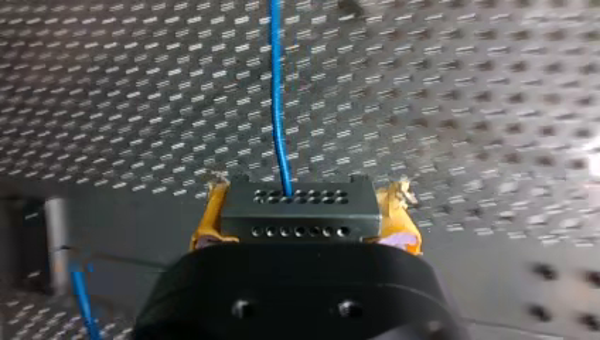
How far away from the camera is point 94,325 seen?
410mm

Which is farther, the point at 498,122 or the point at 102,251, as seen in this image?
the point at 102,251

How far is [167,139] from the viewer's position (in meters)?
0.354

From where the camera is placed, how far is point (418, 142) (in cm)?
29.7

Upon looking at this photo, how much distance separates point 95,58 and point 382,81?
242mm

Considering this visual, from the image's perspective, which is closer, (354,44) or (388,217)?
(388,217)

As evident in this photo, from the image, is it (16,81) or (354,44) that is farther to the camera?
(16,81)

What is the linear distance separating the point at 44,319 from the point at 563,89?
49.5cm

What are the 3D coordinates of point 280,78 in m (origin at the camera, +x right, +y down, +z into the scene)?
(-0.013, -0.072, 0.318)

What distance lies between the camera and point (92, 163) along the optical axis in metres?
0.380

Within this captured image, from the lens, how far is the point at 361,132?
12.09 inches

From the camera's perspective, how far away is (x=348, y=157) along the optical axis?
31.3 centimetres

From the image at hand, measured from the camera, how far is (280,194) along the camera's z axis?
0.399 feet

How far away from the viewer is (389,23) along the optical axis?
29.0 centimetres

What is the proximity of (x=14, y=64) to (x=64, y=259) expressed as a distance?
7.35 inches

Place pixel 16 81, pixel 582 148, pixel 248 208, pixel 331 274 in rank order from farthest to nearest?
pixel 16 81, pixel 582 148, pixel 248 208, pixel 331 274

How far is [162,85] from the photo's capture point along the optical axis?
347 mm

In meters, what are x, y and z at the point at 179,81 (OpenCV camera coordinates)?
(-0.097, -0.075, 0.342)

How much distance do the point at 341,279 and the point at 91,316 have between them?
40.8 cm

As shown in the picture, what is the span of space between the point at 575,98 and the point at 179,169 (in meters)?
0.291

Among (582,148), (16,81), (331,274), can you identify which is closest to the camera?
(331,274)

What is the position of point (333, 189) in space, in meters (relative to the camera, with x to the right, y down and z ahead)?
(0.010, 0.004, 0.123)

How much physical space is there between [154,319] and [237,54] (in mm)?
280
